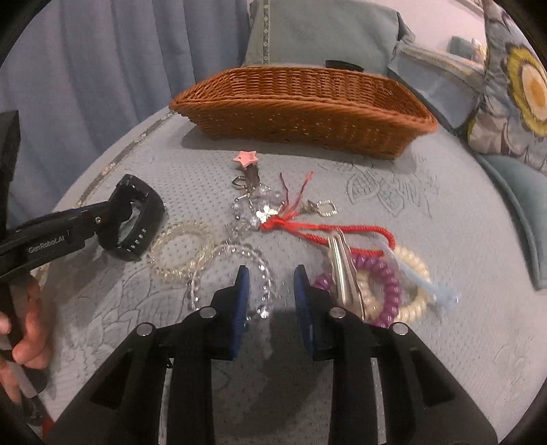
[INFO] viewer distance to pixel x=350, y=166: 0.193 m
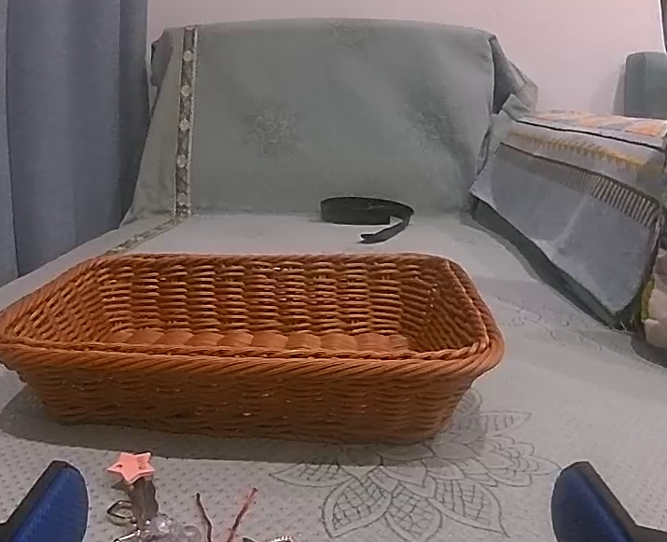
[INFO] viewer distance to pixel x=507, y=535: 0.228 m
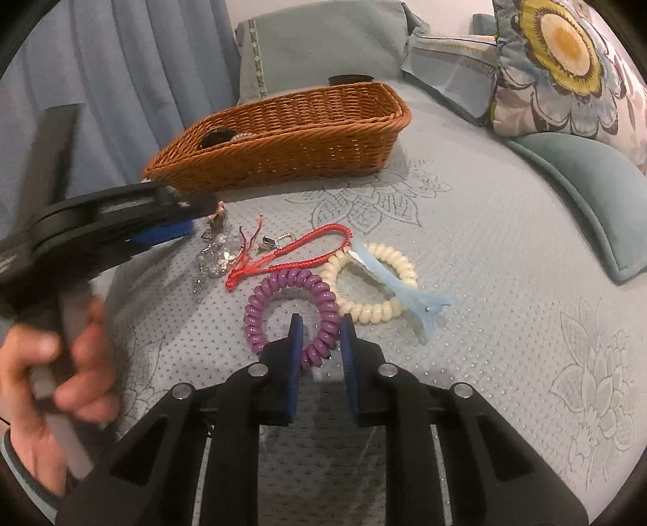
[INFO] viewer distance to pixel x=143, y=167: 0.546 m
